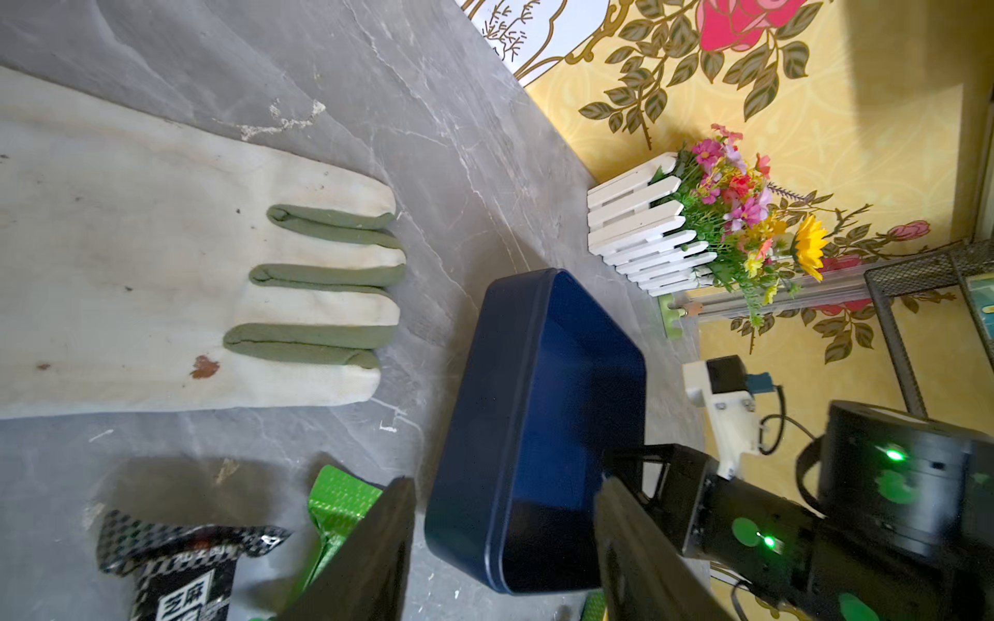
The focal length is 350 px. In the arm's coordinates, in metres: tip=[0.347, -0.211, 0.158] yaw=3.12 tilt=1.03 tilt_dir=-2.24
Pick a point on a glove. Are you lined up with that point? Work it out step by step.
Glove: pixel (161, 279)
Going straight down, the gripper lands at: (313, 452)
Error right in the image: about -0.080 m
Error up in the image: about 0.076 m
Image right, in the arm's axes = (cos(yaw), sin(yaw)) = (cos(3.12), sin(3.12)) = (-1.000, 0.022)
Image up, in the arm's axes = (-sin(yaw), cos(yaw)) = (-0.022, -1.000)
Move = error right * image right + error up * image up = -0.080 * (-1.000, 0.022) + 0.076 * (-0.022, -1.000) = (0.078, -0.078) m
Target = tip + move = (0.347, -0.211) + (0.078, -0.078) = (0.425, -0.289) m
Distance to move = sqrt(0.078^2 + (-0.078)^2) = 0.110 m
Lined up (within 0.02 m)? 0.110 >= 0.02, so no
